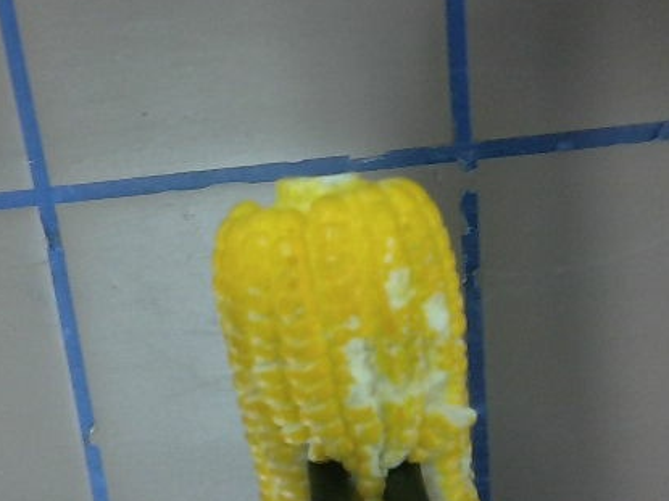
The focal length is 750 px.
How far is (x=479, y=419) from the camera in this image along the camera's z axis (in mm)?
441

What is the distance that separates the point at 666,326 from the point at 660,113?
11.9 cm

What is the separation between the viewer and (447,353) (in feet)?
0.506

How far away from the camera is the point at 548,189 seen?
0.407 meters

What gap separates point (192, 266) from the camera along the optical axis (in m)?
0.420

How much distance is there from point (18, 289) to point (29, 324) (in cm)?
2.2

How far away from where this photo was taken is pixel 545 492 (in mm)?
453

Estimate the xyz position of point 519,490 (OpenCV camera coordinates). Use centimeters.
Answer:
(11.0, 14.3, 45.2)

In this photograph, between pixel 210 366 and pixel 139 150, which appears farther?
pixel 210 366

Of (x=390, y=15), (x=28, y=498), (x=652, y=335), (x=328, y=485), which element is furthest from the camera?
(x=28, y=498)

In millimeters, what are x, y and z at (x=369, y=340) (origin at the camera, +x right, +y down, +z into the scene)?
(7, 18, 146)

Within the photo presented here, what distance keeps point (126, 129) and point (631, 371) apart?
0.314 m

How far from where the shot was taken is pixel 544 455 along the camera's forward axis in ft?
1.465

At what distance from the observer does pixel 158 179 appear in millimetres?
407

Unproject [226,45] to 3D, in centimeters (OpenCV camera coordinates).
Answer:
(-5.7, -10.8, 39.0)

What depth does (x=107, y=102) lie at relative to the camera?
0.398 metres

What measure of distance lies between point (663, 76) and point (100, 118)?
0.298 metres

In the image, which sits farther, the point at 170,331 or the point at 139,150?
the point at 170,331

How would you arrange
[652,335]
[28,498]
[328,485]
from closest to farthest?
[328,485] < [652,335] < [28,498]

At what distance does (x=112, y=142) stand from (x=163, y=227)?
55mm

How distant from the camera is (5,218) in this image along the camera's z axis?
41.4cm
